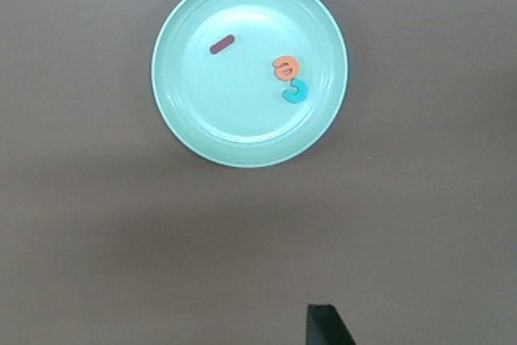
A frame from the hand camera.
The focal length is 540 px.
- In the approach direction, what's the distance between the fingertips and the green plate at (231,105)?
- About 16.3 inches along the axis.
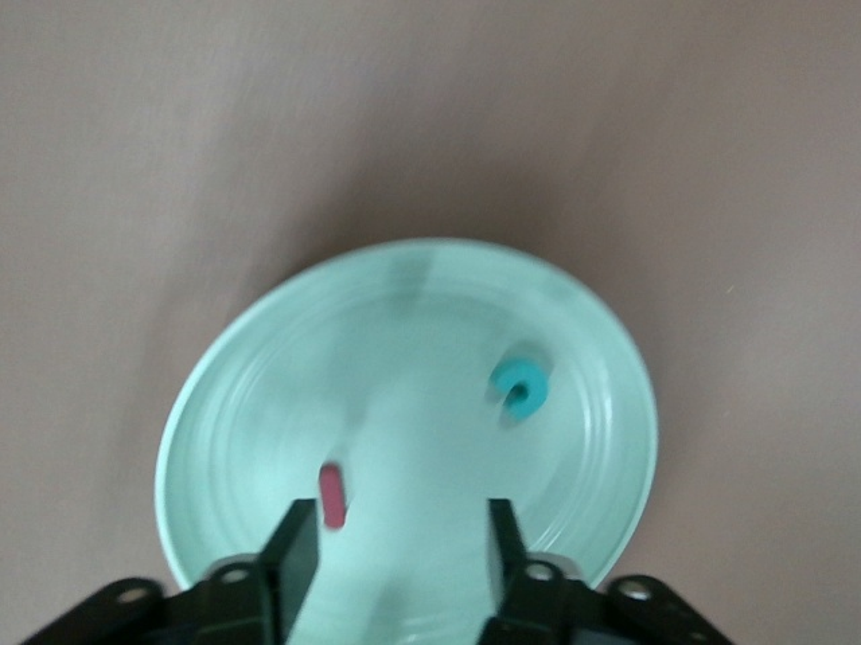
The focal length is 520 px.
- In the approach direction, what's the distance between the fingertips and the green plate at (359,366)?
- About 1.7 inches along the axis.
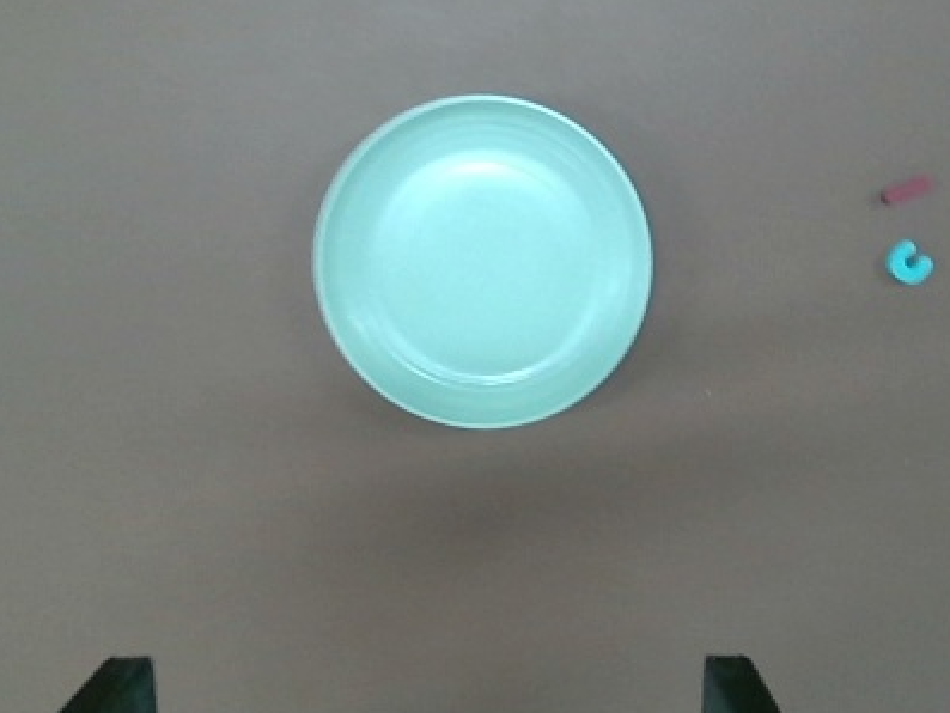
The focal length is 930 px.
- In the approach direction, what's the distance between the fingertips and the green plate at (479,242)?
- About 16.0 inches along the axis.
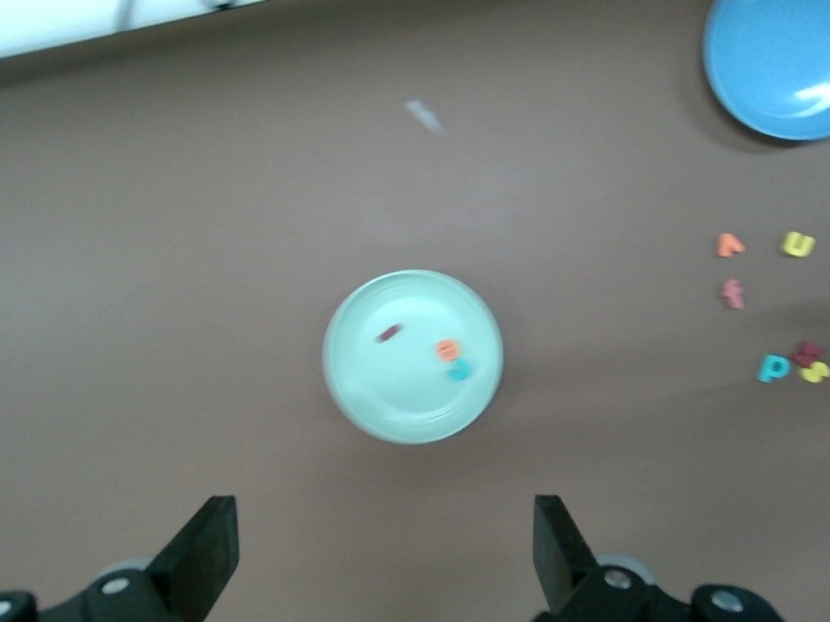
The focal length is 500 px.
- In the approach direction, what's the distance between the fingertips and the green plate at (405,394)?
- About 16.5 inches along the axis.
